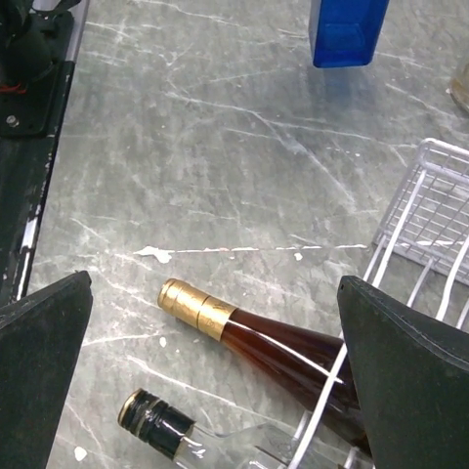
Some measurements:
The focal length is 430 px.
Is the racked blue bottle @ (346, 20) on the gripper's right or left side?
right

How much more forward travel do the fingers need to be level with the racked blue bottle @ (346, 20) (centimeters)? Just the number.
32.6

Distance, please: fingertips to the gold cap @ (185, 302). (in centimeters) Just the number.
19.4

